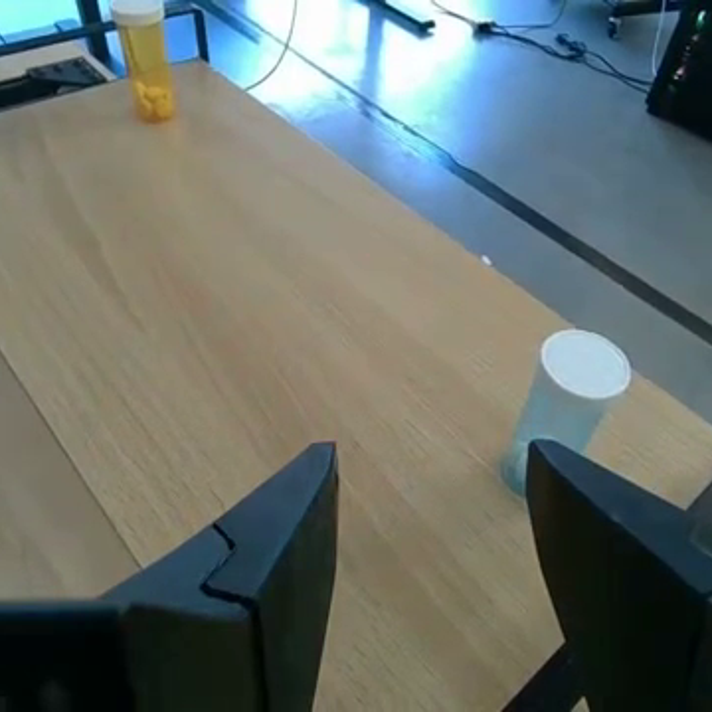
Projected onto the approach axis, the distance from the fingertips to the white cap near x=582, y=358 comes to 7.7 centimeters.
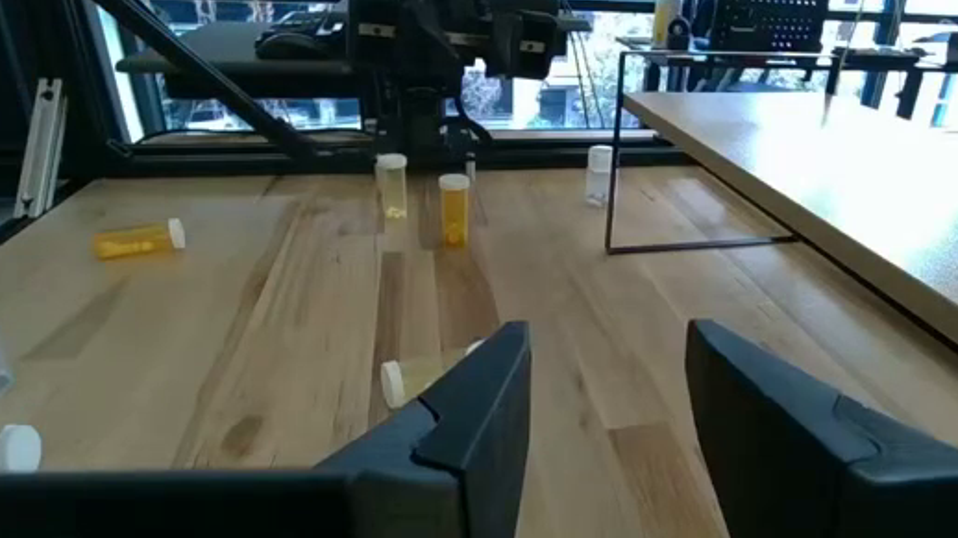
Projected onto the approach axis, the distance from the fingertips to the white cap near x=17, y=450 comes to 13.3 centimeters.
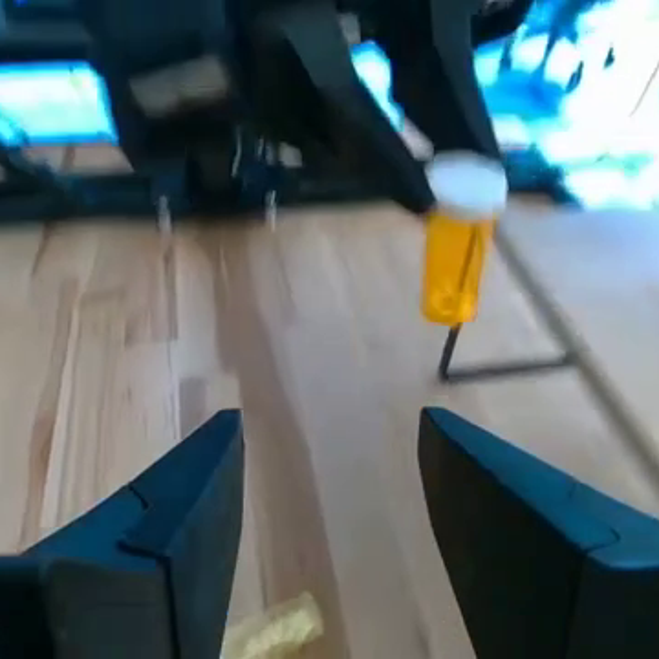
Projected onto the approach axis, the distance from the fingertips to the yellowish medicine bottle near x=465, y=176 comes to 11.5 centimeters.
